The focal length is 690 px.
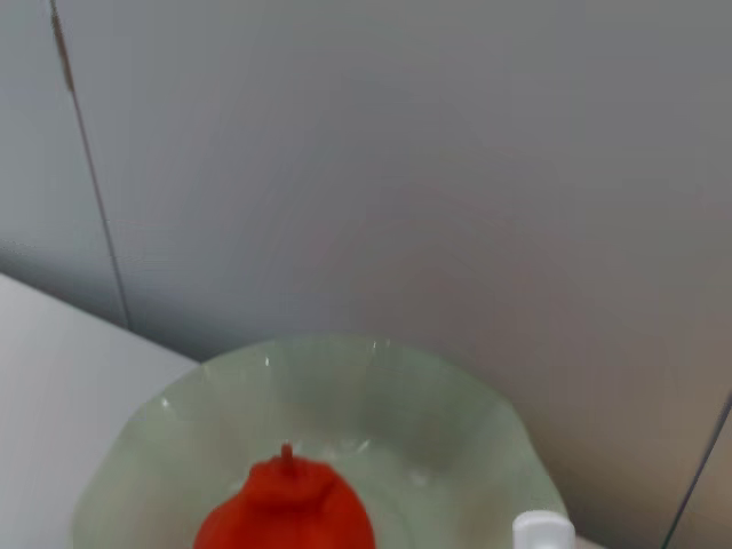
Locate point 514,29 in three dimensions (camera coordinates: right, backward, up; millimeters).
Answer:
(57, -281, 100)

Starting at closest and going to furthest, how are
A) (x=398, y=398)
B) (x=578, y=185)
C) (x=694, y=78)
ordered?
(x=694, y=78) < (x=578, y=185) < (x=398, y=398)

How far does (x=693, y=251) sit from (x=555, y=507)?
131 millimetres

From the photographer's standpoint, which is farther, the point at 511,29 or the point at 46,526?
the point at 46,526

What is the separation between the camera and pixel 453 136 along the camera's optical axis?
0.320m

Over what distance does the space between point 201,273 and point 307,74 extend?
17.9cm

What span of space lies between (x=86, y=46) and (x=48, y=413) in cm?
22.2

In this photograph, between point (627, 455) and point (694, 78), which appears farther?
point (627, 455)

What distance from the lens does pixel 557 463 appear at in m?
0.403

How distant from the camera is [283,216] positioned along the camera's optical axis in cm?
40.0

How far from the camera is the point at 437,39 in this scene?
29.9 cm

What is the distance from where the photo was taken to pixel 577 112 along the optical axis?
11.30 inches

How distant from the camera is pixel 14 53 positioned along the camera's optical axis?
1.419 feet

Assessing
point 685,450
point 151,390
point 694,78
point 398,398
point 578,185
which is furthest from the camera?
point 151,390

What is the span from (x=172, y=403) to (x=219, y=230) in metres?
0.115

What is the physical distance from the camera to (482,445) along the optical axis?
1.208 feet

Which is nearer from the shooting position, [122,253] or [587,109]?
[587,109]

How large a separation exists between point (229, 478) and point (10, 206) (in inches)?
11.53

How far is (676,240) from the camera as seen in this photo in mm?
297

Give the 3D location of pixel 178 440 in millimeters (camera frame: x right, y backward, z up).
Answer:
(-103, -367, -87)

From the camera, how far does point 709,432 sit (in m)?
0.340

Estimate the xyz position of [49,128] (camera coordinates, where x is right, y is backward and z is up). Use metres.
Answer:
(-0.211, -0.456, 0.096)

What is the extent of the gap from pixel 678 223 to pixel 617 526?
0.204 m
